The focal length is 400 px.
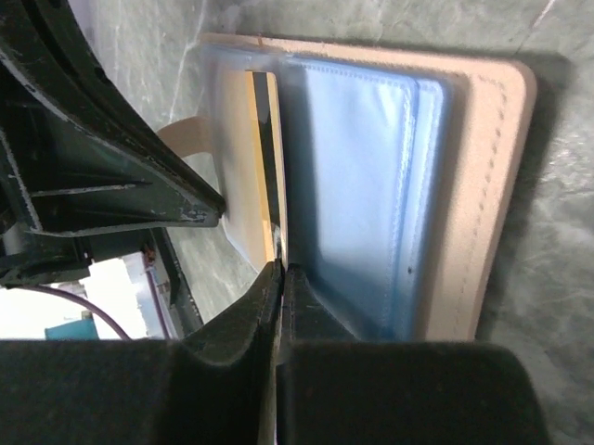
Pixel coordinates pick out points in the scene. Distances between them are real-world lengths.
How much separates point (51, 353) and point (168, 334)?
549mm

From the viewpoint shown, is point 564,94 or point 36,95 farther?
point 36,95

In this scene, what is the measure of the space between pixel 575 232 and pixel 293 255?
97 millimetres

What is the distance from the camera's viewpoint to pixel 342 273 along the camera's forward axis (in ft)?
0.41

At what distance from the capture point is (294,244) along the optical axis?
15.1 cm

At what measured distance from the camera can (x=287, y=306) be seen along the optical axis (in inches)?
3.95

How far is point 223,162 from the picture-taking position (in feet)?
0.63

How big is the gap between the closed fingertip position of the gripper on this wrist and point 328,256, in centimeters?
2.3

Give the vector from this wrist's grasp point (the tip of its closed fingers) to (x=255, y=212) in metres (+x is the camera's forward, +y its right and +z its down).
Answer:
(0.017, -0.013, -0.022)

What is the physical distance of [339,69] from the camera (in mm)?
108

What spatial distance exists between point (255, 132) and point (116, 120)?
0.07 metres

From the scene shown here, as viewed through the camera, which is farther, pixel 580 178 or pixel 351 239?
pixel 351 239

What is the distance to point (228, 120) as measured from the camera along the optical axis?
0.573ft

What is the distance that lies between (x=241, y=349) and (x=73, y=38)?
0.16m

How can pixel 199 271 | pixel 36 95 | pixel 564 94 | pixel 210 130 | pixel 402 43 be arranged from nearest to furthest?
pixel 564 94 < pixel 402 43 < pixel 36 95 < pixel 210 130 < pixel 199 271

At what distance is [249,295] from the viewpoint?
0.11 m

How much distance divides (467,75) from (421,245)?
38 mm

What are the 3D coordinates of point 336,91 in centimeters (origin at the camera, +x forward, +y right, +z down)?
(11.1, 1.1, -3.6)

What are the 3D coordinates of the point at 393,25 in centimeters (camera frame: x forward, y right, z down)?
(9.5, 2.3, -4.7)

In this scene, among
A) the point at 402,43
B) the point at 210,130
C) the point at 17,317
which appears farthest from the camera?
the point at 17,317

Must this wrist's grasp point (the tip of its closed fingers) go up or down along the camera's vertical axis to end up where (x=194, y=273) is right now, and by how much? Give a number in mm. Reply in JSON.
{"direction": "down", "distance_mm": 25}

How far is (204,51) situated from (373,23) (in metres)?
0.11

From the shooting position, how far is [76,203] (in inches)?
7.48

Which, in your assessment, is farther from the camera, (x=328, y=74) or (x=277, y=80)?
(x=277, y=80)

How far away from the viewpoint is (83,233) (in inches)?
7.46

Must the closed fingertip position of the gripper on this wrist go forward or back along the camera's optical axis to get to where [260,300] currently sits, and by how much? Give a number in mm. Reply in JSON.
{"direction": "back", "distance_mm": 46}

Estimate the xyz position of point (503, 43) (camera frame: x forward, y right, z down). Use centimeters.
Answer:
(7.3, 3.8, -3.3)
